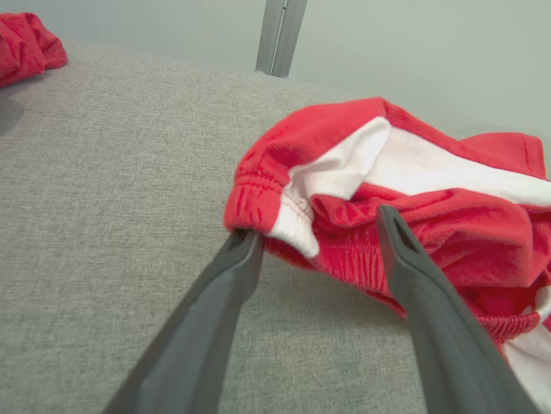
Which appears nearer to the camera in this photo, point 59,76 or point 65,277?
point 65,277

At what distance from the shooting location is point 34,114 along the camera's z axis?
0.652 ft

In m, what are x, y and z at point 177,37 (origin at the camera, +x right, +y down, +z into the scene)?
(-0.185, -0.325, 0.569)

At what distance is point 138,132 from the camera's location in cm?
20.6

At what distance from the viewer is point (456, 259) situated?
125 mm

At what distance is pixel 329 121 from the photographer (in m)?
0.111

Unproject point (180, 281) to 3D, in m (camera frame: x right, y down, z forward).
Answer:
(-0.044, 0.035, 0.143)

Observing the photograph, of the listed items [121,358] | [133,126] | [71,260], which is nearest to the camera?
[121,358]

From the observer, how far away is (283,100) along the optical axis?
0.941 ft

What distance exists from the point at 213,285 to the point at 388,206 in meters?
0.061

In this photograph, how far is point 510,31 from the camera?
1.913ft

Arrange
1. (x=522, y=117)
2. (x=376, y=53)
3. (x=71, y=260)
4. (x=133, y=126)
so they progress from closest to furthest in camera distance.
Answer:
(x=71, y=260) < (x=133, y=126) < (x=376, y=53) < (x=522, y=117)

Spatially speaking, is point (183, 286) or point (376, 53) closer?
point (183, 286)

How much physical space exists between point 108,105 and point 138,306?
0.157 metres

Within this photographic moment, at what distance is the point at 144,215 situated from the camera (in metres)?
0.163

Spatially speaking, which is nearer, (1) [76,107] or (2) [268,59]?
(1) [76,107]

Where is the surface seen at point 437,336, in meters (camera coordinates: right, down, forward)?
(0.036, 0.029, 0.060)

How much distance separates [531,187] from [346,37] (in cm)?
56.5

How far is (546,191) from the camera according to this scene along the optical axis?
138 mm

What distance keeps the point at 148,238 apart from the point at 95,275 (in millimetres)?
27

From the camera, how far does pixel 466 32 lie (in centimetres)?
58.3

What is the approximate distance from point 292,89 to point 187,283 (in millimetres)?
242

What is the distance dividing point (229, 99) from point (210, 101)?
0.017m
